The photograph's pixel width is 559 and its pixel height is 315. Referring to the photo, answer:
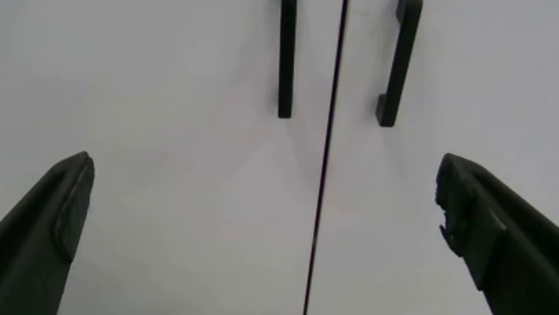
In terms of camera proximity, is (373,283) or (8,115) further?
(373,283)

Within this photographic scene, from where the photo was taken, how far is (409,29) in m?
0.352

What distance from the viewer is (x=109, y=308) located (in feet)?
1.958

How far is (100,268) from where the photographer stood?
21.35 inches

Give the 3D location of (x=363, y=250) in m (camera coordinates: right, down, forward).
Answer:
(0.095, 0.108, 0.527)

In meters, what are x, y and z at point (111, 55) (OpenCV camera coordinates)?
(-0.143, -0.086, 0.373)

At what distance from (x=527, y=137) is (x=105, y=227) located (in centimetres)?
44.1

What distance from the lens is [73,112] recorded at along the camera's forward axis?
0.405 metres

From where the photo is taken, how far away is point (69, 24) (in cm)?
35.5

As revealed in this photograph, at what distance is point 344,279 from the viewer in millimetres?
557

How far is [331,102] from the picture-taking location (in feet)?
1.365

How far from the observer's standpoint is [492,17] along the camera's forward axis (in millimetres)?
365

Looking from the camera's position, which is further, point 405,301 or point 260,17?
point 405,301

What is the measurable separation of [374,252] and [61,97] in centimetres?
37.3

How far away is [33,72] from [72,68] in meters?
0.036

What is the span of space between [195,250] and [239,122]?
0.619 ft

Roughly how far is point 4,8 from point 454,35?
358 mm

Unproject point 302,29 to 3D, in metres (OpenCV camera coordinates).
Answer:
(0.017, -0.101, 0.367)

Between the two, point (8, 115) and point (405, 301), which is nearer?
point (8, 115)

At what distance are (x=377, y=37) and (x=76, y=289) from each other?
47.8 cm

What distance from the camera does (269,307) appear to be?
1.945 feet
